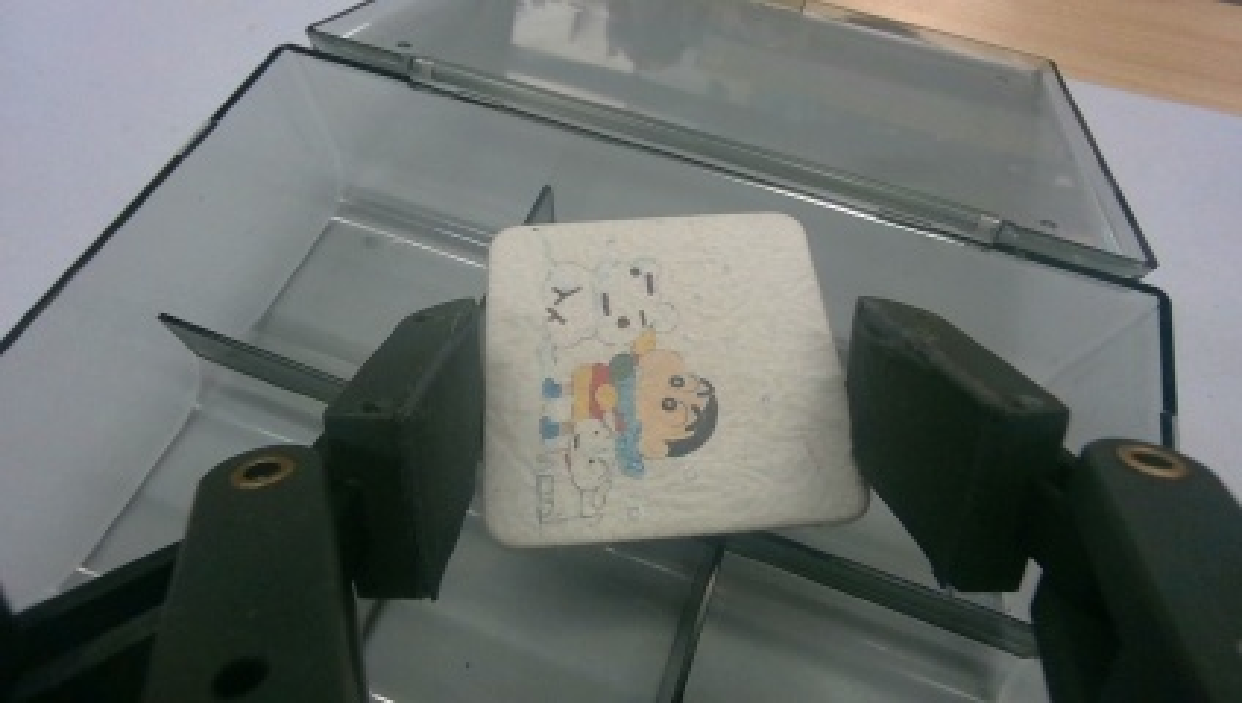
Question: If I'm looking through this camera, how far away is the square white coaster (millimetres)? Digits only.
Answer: 89

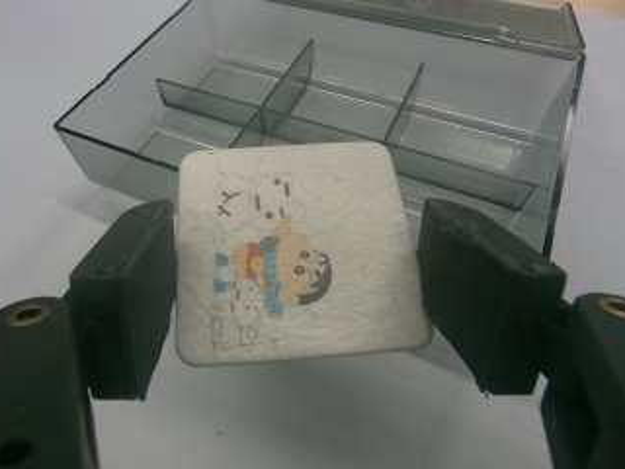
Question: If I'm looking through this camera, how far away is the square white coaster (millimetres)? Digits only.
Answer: 89

